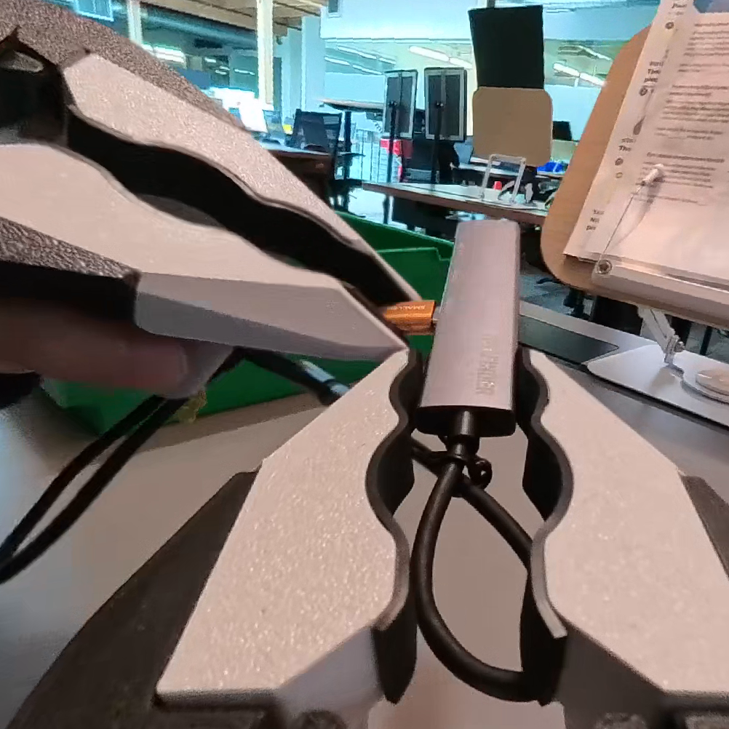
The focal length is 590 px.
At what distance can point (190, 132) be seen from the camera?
16.4 cm

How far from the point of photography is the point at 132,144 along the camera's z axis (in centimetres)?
15.6

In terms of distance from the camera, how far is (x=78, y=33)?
0.568 ft

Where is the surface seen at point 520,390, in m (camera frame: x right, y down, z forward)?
(0.036, 0.006, 0.124)

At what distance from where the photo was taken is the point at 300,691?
0.064 meters

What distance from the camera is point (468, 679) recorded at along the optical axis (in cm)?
9.1

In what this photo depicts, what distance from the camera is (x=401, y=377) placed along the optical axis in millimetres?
119

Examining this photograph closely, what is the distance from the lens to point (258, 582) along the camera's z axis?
0.252ft

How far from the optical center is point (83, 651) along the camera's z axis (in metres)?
0.071

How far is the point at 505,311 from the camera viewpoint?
0.150 meters
